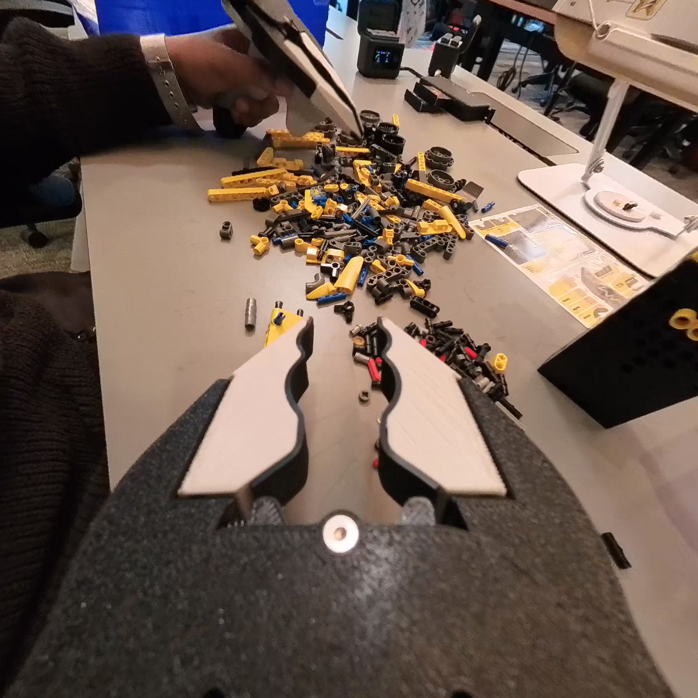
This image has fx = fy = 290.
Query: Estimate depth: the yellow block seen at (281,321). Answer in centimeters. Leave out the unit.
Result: 19.0
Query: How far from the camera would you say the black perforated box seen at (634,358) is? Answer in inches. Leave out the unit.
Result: 6.6
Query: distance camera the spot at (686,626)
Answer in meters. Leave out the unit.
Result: 0.143
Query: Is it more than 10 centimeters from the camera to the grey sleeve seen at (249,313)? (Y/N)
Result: Y
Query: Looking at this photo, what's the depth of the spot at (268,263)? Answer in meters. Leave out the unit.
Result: 0.242
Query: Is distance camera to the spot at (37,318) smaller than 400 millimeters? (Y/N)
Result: Y
